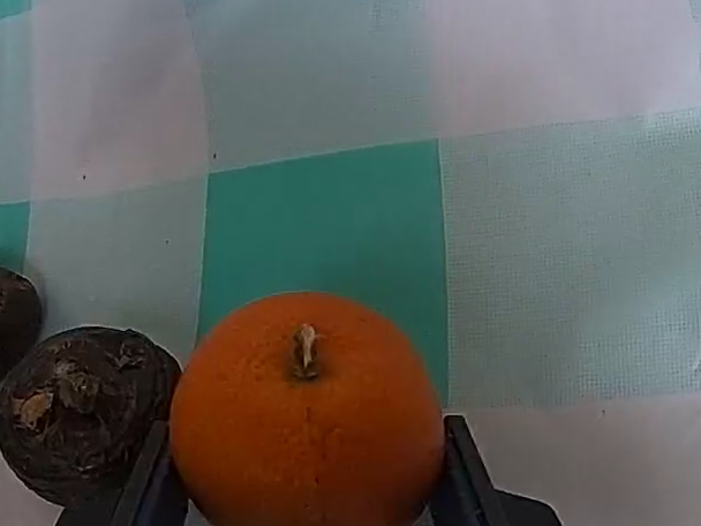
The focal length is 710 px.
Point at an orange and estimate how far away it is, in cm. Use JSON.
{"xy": [303, 406], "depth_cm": 9.7}
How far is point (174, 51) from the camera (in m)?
0.168
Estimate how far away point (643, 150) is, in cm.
12.8
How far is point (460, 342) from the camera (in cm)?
13.7
